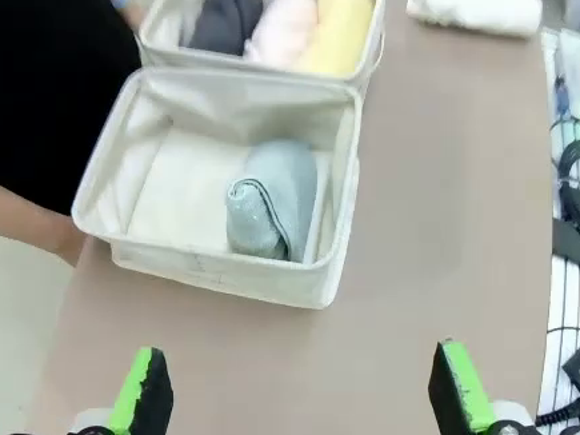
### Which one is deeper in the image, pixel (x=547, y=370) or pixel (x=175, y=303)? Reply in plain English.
pixel (x=547, y=370)

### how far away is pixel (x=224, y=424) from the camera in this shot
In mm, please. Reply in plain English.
The camera is 501 millimetres from pixel (x=224, y=424).

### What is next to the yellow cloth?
A pale pink rolled cloth is next to the yellow one in the far bin.

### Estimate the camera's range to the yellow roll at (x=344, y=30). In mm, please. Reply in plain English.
Depth: 601 millimetres.

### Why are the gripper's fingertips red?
They aren't red; the gripper's fingertips are bright green and black.

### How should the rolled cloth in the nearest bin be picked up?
Reach in from above and squeeze it gently across its middle so that it stays rolled.

